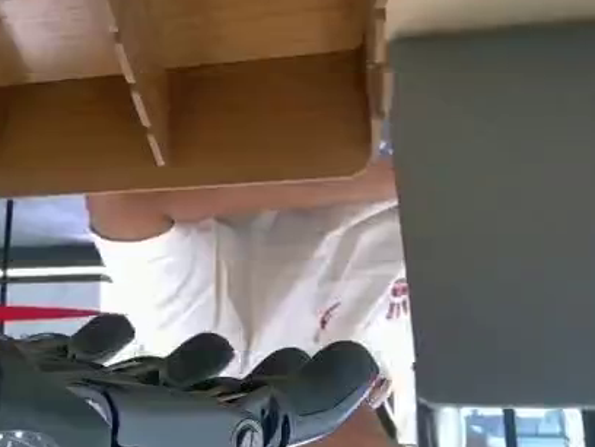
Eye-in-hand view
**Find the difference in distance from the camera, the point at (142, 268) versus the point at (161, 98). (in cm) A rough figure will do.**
My estimate is 35 cm.

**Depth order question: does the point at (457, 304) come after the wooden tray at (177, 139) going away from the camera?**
Yes

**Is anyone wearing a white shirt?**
Yes, one person is.

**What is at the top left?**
A wooden tray or shelf with dividers.

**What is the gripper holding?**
Nothing that can be clearly seen.

